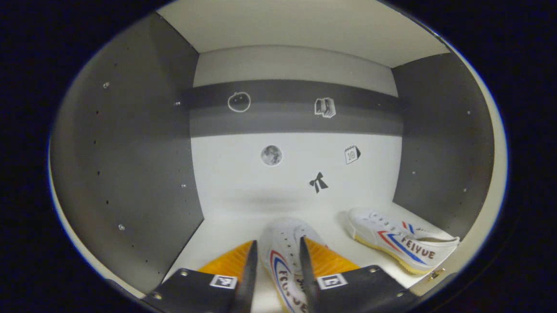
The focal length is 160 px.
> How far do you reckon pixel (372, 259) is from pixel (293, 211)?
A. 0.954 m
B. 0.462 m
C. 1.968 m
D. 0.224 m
D
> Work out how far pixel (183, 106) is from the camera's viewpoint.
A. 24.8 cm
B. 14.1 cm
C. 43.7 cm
A
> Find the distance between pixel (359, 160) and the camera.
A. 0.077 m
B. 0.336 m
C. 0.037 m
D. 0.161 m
B
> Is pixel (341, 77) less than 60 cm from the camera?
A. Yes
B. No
A
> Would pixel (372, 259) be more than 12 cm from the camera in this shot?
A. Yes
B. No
A
